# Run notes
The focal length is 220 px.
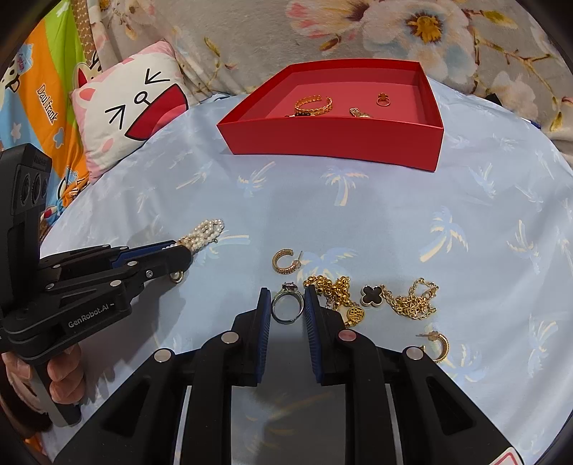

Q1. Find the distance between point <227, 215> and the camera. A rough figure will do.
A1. About 19 centimetres.

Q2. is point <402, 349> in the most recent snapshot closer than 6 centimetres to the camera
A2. No.

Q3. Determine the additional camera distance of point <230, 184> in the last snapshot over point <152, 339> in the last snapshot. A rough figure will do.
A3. About 10 centimetres.

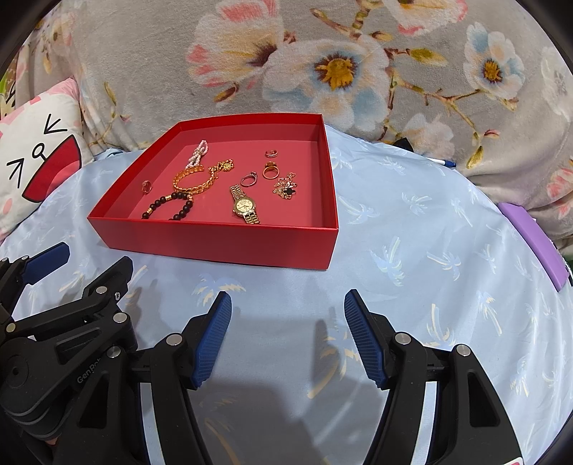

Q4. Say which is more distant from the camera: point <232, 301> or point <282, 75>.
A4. Point <282, 75>.

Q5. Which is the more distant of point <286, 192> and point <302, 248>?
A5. Point <286, 192>.

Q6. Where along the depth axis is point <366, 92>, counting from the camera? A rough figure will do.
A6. About 30 centimetres.

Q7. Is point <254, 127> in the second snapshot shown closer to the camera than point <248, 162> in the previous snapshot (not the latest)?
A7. No.

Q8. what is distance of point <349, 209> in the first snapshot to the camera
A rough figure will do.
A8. About 17 centimetres.

